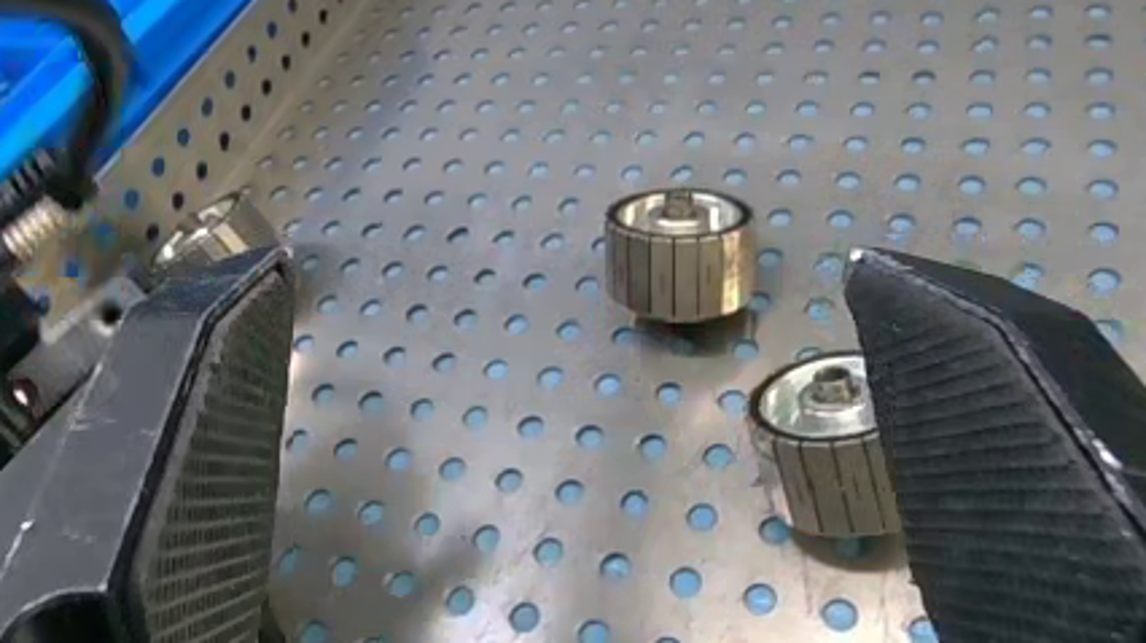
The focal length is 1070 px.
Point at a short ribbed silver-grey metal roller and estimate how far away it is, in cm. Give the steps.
Position in the image: (684, 251)
Endpoints: (606, 255), (754, 255)
Size in pixels = 754 - 606 = 148 px
Real size ~ 3.4 cm
Distance = focal length * real size / size in pixels = 1070 * 3.4 / 148 = 24.6 cm
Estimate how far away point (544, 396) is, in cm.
25.1
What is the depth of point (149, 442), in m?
0.067
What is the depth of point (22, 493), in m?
0.064
